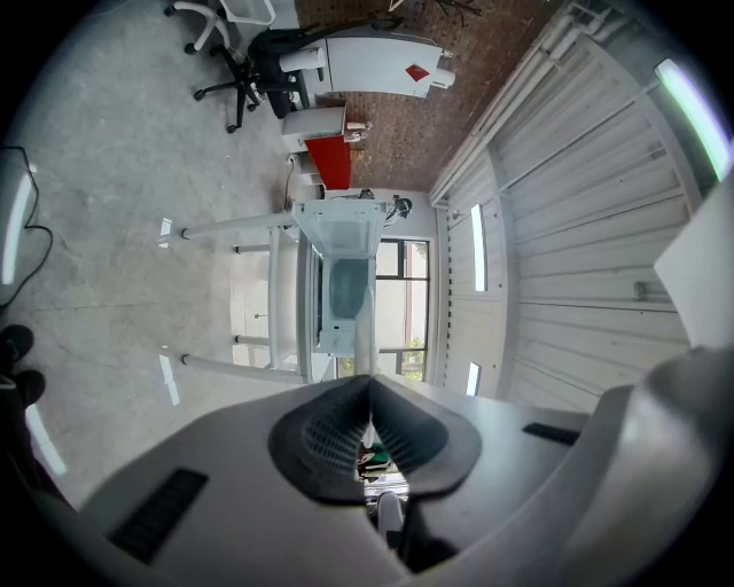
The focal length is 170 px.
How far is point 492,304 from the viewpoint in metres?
2.29

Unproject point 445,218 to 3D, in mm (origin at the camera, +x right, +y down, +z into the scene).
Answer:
(1825, -1716, 3720)

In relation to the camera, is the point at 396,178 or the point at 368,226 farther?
the point at 396,178

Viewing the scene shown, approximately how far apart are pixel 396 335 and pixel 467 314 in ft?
5.43

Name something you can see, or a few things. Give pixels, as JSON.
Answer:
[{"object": "plate", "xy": [364, 331]}]

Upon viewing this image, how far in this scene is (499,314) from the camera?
2139mm

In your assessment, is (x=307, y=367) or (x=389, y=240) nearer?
(x=307, y=367)

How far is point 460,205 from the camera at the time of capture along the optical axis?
120.64 inches

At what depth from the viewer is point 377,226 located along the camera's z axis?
48.0cm

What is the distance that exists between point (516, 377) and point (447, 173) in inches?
138.46

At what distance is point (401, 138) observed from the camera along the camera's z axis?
7.308ft

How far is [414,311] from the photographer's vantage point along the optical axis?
13.069ft

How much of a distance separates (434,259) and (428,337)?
1856 mm

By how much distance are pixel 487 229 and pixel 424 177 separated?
1.84m

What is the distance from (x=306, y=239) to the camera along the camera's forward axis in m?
0.66

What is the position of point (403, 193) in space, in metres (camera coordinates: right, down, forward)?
(0.835, -2.356, 3.801)

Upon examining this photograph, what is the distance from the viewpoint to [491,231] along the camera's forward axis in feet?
7.38

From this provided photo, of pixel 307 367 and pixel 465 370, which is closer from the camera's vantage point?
pixel 307 367
